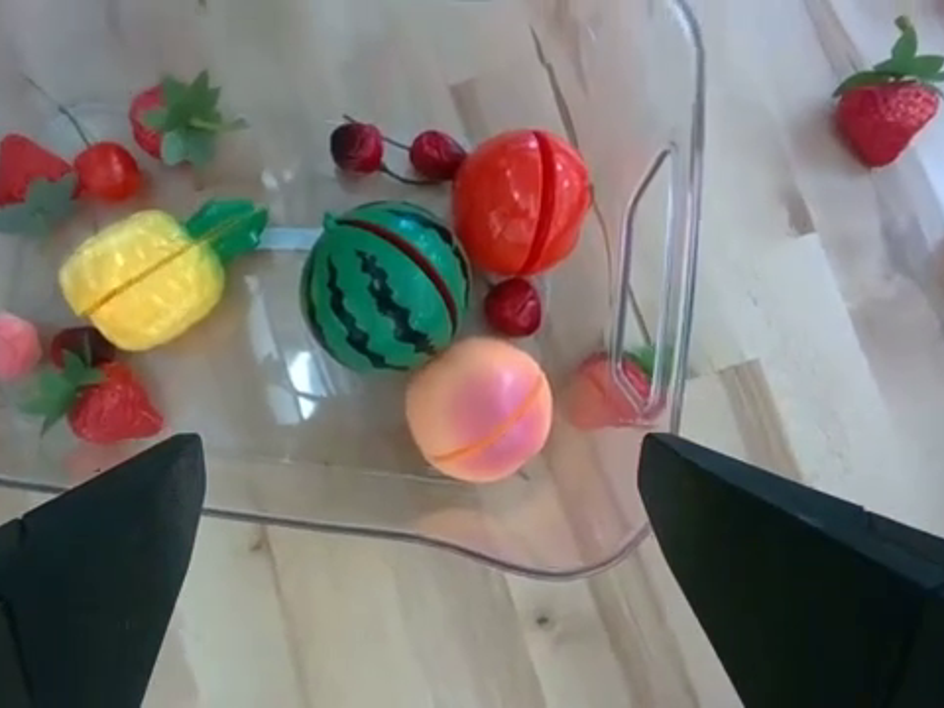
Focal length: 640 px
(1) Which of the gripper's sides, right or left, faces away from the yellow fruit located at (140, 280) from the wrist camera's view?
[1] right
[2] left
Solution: [1] right
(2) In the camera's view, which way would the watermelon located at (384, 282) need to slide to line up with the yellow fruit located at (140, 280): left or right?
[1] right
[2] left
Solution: [2] left
